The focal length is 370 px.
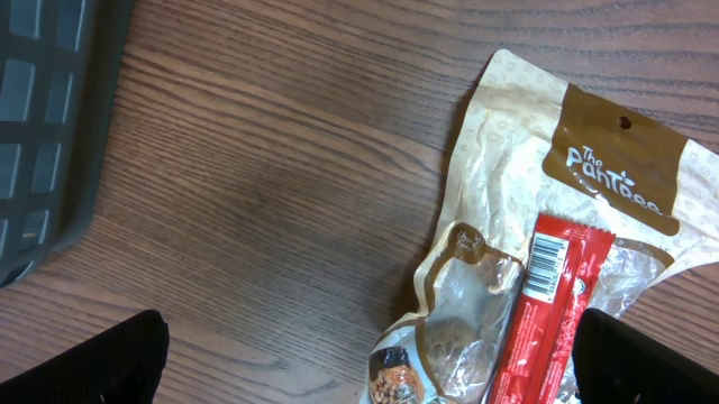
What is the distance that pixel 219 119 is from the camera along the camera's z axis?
225mm

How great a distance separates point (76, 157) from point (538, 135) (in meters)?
0.26

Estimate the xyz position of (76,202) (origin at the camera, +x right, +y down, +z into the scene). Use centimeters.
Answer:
(-17.5, -0.1, 22.2)

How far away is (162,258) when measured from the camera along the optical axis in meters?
0.24

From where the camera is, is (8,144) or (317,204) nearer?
(8,144)

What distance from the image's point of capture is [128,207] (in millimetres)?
240

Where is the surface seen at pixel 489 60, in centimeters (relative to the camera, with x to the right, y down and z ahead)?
(7.2, -8.1, 20.4)

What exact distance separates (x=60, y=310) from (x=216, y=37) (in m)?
0.22

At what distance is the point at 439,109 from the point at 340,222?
8.9 centimetres

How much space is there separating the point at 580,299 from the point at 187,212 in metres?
0.23

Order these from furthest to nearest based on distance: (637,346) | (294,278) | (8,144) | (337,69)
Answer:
(294,278), (337,69), (8,144), (637,346)

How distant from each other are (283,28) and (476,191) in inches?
5.75

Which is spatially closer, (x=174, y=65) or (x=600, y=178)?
(x=600, y=178)

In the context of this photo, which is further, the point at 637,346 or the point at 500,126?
the point at 500,126

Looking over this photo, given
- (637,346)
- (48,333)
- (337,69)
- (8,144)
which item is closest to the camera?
(637,346)

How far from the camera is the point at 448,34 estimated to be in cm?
20.5

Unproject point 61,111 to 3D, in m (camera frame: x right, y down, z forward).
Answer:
(-0.151, -0.046, 0.181)

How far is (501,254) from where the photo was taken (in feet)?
0.62

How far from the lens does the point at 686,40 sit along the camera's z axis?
193 mm

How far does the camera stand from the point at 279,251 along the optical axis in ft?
0.76

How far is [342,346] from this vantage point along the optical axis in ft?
0.78

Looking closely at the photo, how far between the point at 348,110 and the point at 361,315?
128 millimetres

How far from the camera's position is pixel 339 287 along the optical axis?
0.23 metres
